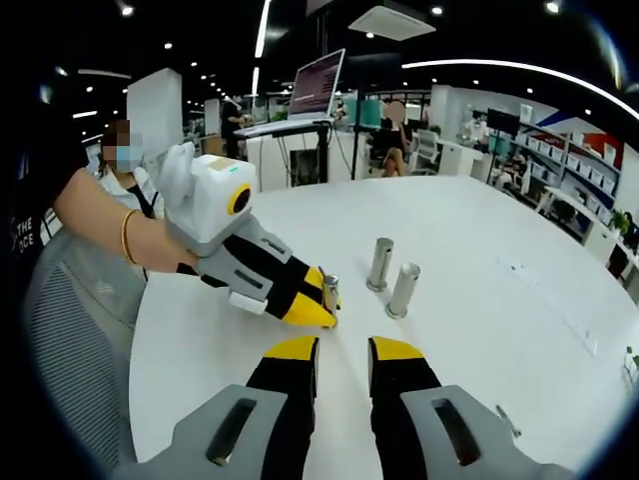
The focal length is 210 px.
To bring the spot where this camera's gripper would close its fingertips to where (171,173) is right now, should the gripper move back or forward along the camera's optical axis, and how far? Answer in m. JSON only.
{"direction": "back", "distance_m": 0.020}

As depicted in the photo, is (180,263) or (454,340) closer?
(180,263)

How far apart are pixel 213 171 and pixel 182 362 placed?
0.188 metres

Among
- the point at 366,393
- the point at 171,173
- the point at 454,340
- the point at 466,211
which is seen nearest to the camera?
the point at 171,173

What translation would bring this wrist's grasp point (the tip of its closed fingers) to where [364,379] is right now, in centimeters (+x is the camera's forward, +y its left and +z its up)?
(3.4, -2.4, -5.9)

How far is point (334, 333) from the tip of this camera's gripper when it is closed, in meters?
0.082

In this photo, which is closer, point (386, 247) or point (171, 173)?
point (171, 173)

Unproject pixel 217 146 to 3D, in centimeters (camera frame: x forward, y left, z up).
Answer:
(375.7, 252.8, 212.5)

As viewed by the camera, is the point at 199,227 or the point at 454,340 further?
the point at 454,340

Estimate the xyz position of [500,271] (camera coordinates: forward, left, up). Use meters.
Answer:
(0.280, -0.290, -0.048)

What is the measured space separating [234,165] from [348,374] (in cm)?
19.8

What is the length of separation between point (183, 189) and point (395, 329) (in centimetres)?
23.2

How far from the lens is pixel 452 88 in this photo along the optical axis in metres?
3.829

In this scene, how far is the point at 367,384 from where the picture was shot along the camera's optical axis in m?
0.155

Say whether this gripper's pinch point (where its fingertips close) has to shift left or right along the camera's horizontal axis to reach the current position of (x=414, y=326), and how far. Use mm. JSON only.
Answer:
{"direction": "right", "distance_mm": 85}

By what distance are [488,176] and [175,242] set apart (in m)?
4.133

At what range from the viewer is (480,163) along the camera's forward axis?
9.632 feet

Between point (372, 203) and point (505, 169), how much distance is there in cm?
438.2

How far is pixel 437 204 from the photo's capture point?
501mm

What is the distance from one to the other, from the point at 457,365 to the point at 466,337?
0.040 meters

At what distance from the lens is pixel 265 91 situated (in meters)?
3.818

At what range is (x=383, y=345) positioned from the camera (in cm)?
9.3

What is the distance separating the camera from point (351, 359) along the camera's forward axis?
0.177 m

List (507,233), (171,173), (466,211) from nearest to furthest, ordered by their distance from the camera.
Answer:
1. (171,173)
2. (507,233)
3. (466,211)

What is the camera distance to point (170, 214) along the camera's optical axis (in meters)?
0.127

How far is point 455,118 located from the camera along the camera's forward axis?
412.4cm

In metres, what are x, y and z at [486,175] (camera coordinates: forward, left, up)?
(2.950, -2.789, 1.242)
